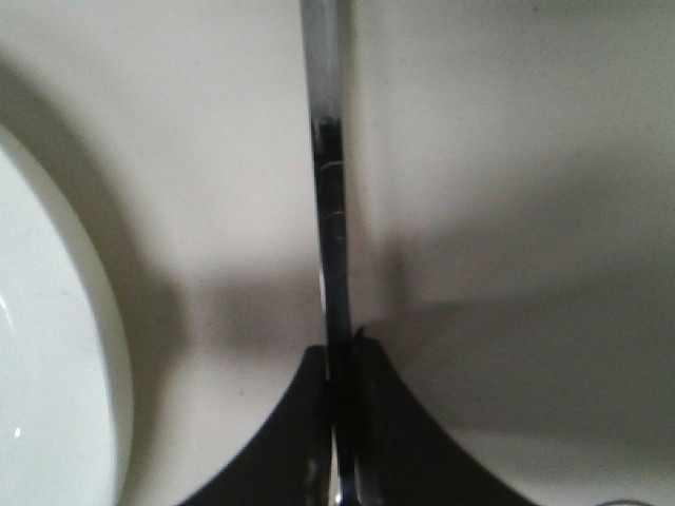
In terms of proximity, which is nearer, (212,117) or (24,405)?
(212,117)

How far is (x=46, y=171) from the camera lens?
0.442 ft

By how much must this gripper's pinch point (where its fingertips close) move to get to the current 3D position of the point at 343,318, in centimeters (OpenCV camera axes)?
(-0.1, -1.4, 0.6)

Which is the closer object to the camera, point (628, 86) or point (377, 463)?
point (377, 463)

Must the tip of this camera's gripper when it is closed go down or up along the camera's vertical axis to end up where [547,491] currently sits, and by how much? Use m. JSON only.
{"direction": "down", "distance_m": 0.026}

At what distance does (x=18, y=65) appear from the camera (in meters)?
0.131

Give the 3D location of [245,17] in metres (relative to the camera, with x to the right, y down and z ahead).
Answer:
(-0.020, -0.050, 0.116)

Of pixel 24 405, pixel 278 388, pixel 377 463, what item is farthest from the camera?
pixel 24 405

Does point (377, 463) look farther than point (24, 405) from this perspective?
No

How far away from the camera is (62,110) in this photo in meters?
0.130

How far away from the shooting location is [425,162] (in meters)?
0.117

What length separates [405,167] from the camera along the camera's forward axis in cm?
11.8

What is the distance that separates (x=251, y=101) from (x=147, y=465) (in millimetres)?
101

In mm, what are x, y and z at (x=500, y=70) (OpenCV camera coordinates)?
(35, -36, 111)

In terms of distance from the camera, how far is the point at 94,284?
0.440 feet

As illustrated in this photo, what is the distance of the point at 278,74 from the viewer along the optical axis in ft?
0.385

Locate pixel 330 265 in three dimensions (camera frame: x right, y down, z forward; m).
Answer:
(-0.001, 0.006, 0.121)

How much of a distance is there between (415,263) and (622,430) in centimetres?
5.8

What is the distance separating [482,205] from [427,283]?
2.2 centimetres

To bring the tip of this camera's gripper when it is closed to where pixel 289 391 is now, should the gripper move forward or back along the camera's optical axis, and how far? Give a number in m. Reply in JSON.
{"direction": "back", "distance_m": 0.024}

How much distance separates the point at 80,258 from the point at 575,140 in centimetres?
12.1

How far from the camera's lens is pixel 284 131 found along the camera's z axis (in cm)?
11.9

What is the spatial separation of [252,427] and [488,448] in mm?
57

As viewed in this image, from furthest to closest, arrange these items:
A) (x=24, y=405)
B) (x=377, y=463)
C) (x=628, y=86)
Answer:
1. (x=24, y=405)
2. (x=628, y=86)
3. (x=377, y=463)

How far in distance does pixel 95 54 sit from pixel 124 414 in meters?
0.091

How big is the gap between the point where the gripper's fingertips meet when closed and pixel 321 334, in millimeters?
14

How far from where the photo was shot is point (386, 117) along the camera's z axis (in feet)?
0.383
